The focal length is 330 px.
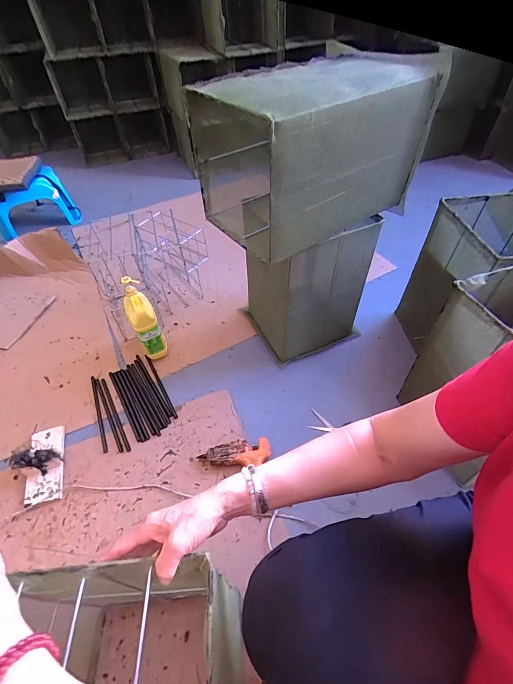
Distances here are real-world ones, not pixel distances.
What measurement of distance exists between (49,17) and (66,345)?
163.2 cm

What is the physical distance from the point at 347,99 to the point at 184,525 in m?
0.679

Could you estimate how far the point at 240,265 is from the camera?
1.361 m

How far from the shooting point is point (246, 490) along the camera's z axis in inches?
15.20

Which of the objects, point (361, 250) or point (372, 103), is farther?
point (361, 250)

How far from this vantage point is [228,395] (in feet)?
3.140

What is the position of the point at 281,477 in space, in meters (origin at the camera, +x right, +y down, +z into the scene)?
(0.030, 0.164, 0.396)

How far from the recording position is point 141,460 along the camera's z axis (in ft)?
2.775

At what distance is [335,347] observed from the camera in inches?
41.60

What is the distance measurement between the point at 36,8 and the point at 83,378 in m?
1.753

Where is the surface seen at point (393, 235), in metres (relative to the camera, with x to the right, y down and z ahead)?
(0.550, -0.428, 1.306)

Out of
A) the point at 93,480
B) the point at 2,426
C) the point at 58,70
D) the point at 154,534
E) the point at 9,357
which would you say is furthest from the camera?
the point at 58,70

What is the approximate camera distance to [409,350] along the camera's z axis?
1.076 m

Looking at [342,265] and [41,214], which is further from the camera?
[41,214]

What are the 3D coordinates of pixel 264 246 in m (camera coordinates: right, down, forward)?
(0.019, -0.219, 0.749)

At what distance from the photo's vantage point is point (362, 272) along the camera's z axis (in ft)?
3.253

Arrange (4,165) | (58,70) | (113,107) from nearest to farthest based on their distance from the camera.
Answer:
1. (4,165)
2. (58,70)
3. (113,107)

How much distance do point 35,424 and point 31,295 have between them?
0.582 meters

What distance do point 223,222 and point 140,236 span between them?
0.583 metres

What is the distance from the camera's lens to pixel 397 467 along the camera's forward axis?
397 millimetres

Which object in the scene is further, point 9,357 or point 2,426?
point 9,357

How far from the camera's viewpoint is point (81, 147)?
1.964m

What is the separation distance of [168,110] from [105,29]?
39.5 cm
